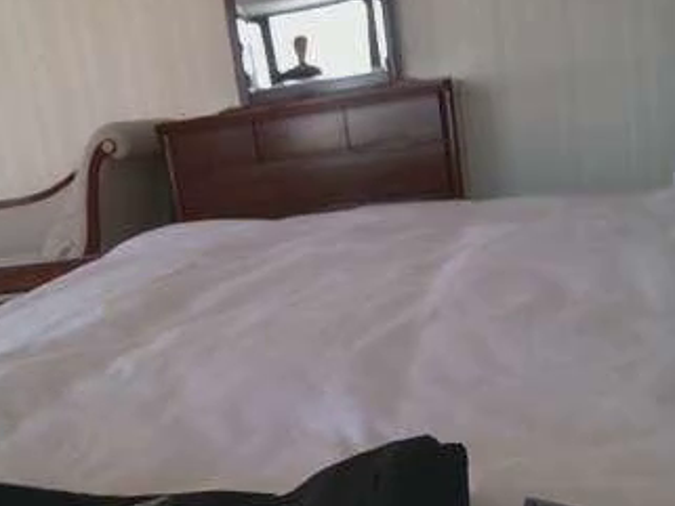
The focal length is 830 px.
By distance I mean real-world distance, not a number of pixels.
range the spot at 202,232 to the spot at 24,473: 1.01 meters
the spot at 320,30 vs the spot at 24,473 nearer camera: the spot at 24,473
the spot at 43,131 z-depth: 3.91 meters
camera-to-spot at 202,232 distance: 1.52 meters
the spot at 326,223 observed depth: 1.42 meters
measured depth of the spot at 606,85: 3.39 meters
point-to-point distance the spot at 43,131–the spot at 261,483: 3.76 meters
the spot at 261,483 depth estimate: 0.48 meters
